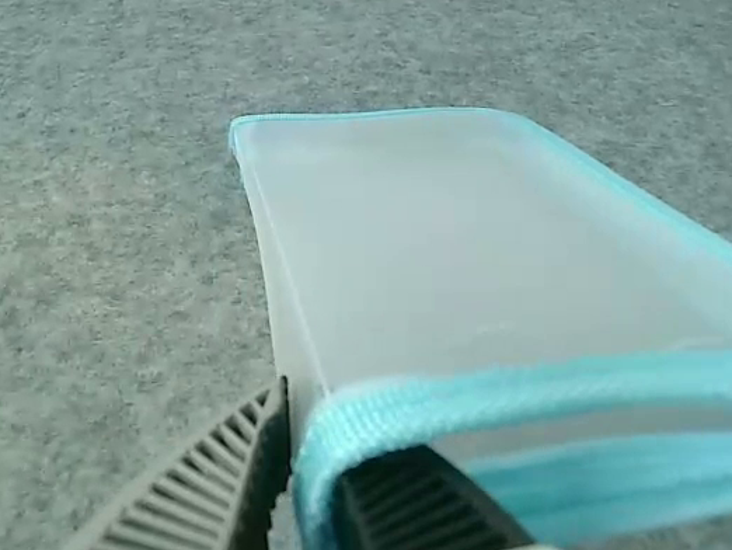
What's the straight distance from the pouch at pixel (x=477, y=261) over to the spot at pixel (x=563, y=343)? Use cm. 4.0
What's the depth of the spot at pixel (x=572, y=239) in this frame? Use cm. 22.5
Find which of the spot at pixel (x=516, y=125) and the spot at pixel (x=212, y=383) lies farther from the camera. spot at pixel (x=516, y=125)
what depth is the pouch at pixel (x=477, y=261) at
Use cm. 21.6
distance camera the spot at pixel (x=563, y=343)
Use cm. 19.3
